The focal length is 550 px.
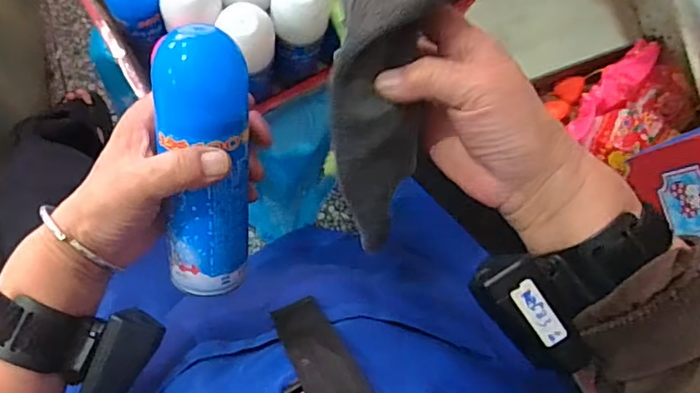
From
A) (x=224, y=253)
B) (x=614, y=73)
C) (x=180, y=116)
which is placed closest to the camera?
(x=180, y=116)

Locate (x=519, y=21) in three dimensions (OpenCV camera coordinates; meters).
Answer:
(0.285, -0.301, 1.014)

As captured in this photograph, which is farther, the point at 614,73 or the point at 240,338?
the point at 614,73

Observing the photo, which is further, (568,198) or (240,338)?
(240,338)

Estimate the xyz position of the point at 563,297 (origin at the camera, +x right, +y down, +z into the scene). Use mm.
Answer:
(111, 54, 305)

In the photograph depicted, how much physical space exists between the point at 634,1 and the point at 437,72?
969mm

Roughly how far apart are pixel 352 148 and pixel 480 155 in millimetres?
70

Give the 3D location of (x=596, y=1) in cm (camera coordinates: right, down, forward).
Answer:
(43.3, -34.7, 107.0)

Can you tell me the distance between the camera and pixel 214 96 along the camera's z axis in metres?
0.28

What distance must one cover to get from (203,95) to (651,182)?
393 millimetres

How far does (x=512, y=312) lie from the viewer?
30.1 centimetres

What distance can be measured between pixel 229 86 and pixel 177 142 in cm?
4.1

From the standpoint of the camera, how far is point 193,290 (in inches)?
13.15

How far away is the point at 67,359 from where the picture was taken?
29.6cm

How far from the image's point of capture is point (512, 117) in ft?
0.96

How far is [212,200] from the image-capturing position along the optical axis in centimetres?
30.0

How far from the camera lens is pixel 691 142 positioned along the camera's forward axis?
453mm

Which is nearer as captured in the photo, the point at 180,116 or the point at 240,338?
the point at 180,116

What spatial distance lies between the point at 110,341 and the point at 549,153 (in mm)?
263

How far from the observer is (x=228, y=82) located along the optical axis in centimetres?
28.7

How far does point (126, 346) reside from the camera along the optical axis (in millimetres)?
306

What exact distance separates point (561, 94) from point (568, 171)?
0.73m

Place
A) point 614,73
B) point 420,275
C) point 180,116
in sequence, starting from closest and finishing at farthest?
point 180,116 → point 420,275 → point 614,73
